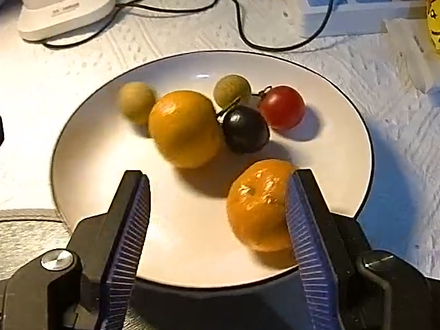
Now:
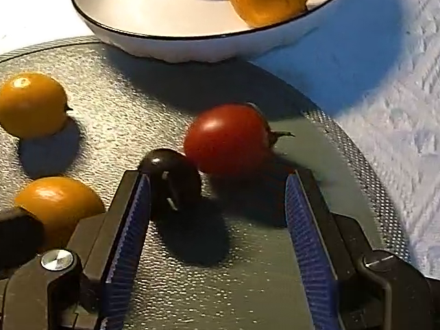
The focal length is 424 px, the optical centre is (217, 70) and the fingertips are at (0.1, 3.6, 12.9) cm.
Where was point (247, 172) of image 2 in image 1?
out of view
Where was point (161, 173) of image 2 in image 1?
out of view
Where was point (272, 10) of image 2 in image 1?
[271, 244]
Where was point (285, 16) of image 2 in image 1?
[284, 259]
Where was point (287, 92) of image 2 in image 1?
[278, 328]
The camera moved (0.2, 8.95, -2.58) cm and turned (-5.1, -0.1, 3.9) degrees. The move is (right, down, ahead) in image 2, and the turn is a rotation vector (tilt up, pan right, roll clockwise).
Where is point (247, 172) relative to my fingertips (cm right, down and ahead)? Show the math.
Match in image 1: out of view, so can't triangulate
Depth by eye ≈ 15.9 cm
Right of the camera = (x − centre x) × depth / focal length = (247 − 217) × 15.9 / 424 = 1.1 cm
Down from the camera = (y − centre y) × depth / focal length = (172 − 70) × 15.9 / 424 = 3.8 cm
Offset = (right, down, depth) − fingertips = (1.1, 3.8, 15.9) − (0.1, 3.6, 12.9) = (1.0, 0.2, 3.0) cm
Between the fingers? no
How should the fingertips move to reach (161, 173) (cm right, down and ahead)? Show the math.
Match in image 1: out of view, so can't triangulate
Depth by eye ≈ 14.9 cm
Right of the camera = (x − centre x) × depth / focal length = (161 − 217) × 14.9 / 424 = -2.0 cm
Down from the camera = (y − centre y) × depth / focal length = (173 − 70) × 14.9 / 424 = 3.6 cm
Offset = (right, down, depth) − fingertips = (-2.0, 3.6, 14.9) − (0.1, 3.6, 12.9) = (-2.1, 0.0, 2.0) cm
Between the fingers? no
